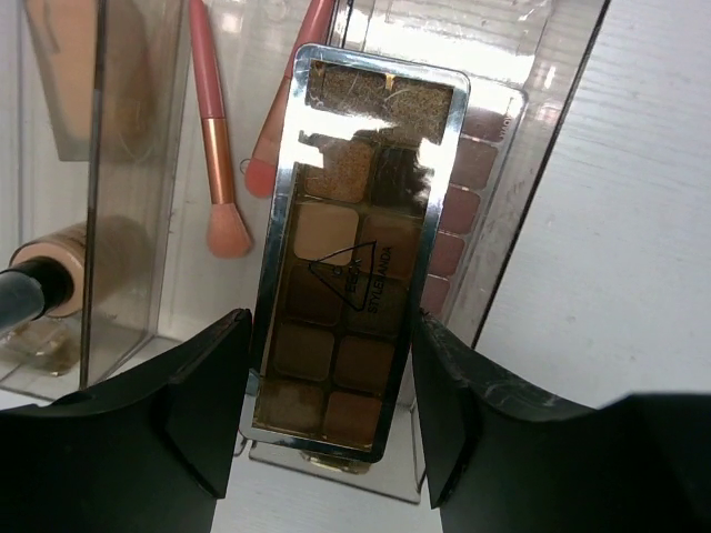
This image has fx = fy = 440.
How far away does the long brown eyeshadow palette @ (350, 243) sit from the point where this was shot? 14.1 cm
What is the depth value of the spot at (324, 127)? 13.3 cm
From the camera's viewpoint, is the mauve palette @ (464, 210) closer in than the spot at (357, 147)? no
Tell me if the dark cap @ (50, 273) is nearer to the camera than 28 cm. yes
am i right that the spot at (588, 305) is further from camera than the spot at (63, 309) yes
What's the camera's distance to the spot at (177, 482)? 8.4 cm
the spot at (258, 474) or the spot at (689, 331) nearer to camera the spot at (689, 331)
